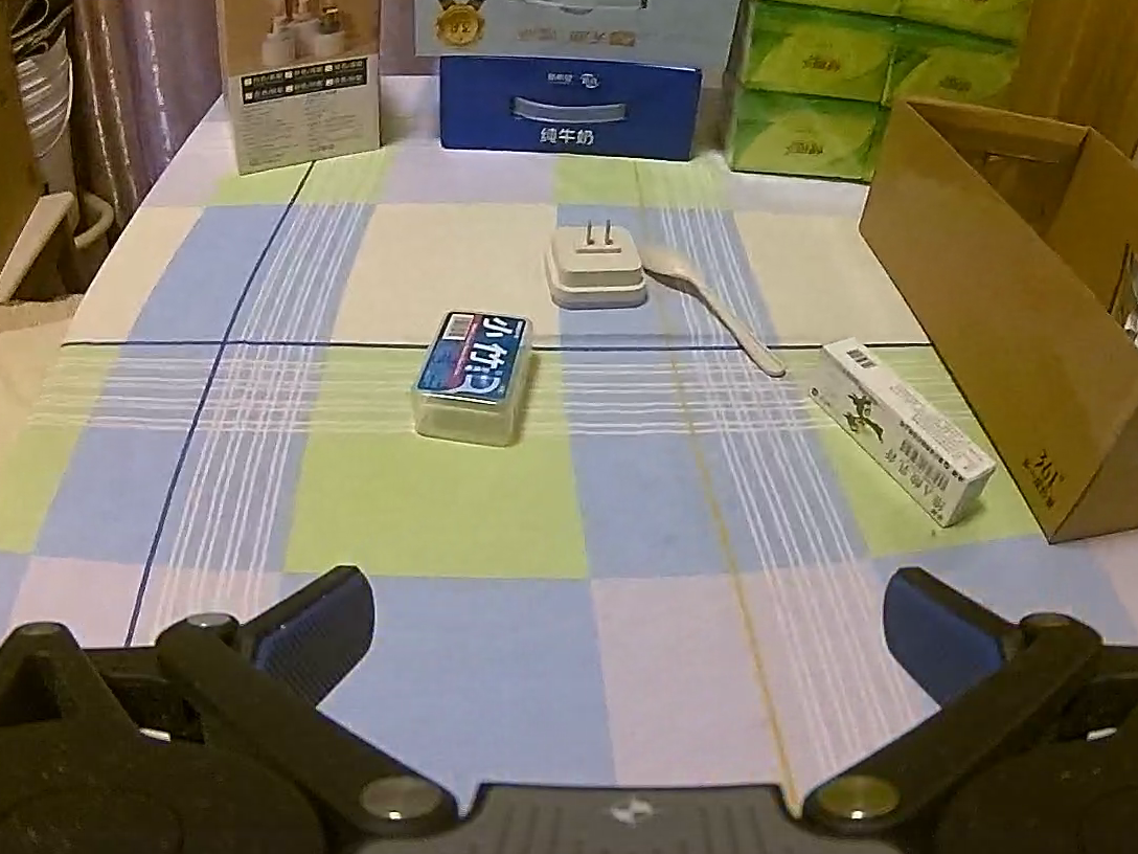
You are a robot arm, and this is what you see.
In actual dimensions, is the blue label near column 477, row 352 or the cardboard box near column 1005, row 224 shorter in length?
the blue label
In camera-relative terms, what left/right, up/down and forward/back movement carries the blue label near column 477, row 352 to the position of the cardboard box near column 1005, row 224?
right by 31.1 centimeters / up by 7.9 centimeters / forward by 0.3 centimeters
Which horizontal direction does the cardboard box near column 1005, row 224 take toward the white plug adapter in this image, right or left?
left
